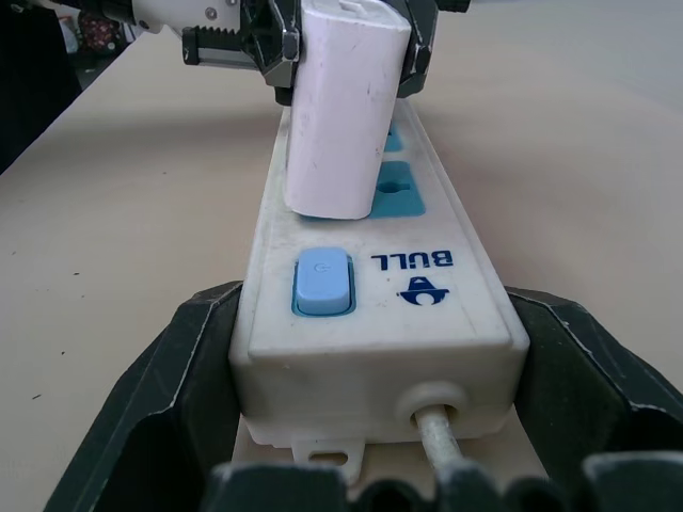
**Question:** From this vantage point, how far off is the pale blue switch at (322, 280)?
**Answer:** 8.7cm.

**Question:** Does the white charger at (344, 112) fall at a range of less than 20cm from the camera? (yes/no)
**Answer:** Yes.

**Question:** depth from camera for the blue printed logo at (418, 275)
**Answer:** 9.1cm.

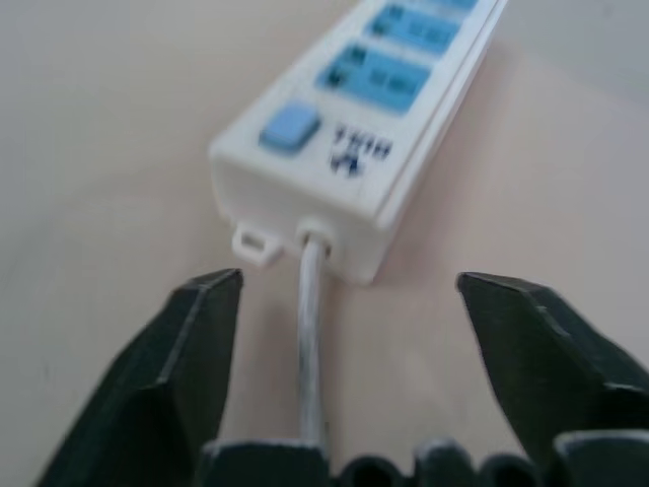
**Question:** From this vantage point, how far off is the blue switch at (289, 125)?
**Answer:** 12.2cm.

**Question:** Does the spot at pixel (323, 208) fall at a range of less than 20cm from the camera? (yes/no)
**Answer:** Yes.

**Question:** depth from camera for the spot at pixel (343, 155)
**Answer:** 12.1cm.

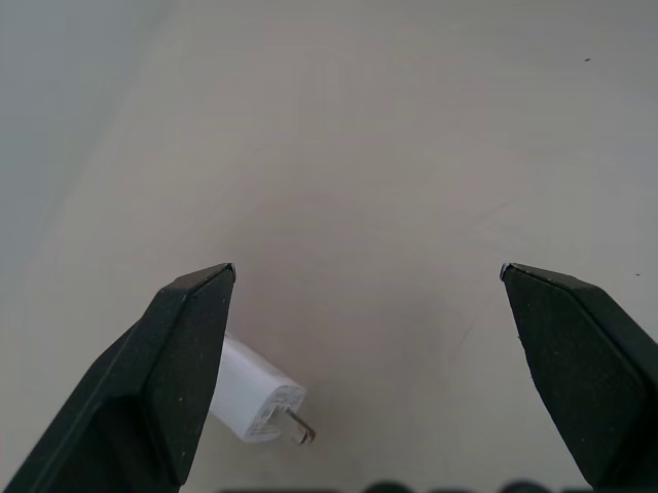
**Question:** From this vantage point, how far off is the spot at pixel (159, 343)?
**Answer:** 6.4cm.

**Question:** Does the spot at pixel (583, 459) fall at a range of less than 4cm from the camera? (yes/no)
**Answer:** No.

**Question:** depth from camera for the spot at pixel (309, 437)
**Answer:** 14.7cm.

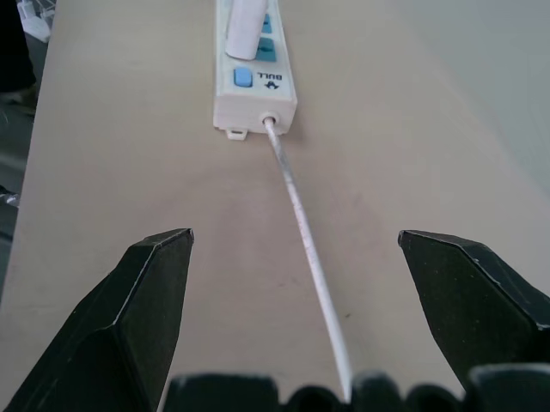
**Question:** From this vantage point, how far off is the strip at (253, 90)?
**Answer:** 22.9cm.

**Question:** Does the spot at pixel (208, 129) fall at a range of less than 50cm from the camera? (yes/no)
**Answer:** Yes.

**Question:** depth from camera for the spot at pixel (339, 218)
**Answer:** 23.1cm.

